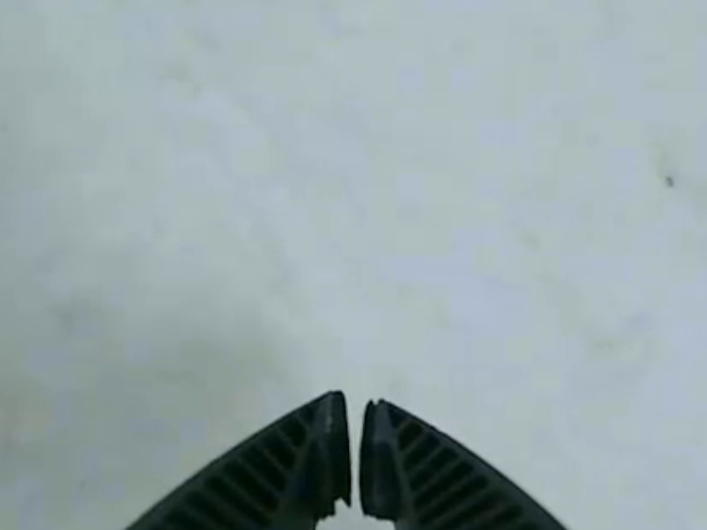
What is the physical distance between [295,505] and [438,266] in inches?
2.73

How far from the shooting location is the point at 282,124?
161 millimetres

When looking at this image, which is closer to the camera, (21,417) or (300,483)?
(300,483)

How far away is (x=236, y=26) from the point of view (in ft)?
0.523

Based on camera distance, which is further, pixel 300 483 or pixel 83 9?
pixel 83 9

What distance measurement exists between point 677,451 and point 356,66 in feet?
0.346

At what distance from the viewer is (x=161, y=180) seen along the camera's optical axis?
0.539 feet

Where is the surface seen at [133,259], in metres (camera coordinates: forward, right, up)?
(0.167, -0.047, 0.001)

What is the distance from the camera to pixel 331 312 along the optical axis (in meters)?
0.164

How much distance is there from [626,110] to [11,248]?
13.2 centimetres

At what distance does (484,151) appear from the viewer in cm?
15.7

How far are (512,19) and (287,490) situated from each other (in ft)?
0.335

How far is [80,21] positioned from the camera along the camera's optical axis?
0.531 feet

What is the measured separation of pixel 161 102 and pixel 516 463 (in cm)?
10.7

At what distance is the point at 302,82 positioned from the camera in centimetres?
15.9

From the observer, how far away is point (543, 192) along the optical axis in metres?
0.157

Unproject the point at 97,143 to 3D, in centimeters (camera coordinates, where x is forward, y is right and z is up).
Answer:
(16.5, -5.3, 2.5)

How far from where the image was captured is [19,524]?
176 mm

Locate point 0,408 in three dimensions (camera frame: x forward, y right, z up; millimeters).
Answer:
(173, -78, -32)

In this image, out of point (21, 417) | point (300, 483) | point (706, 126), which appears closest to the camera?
point (300, 483)

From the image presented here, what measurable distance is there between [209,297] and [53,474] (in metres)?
0.055

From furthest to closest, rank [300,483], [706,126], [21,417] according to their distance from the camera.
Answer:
[21,417], [706,126], [300,483]

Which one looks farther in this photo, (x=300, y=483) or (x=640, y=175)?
(x=640, y=175)
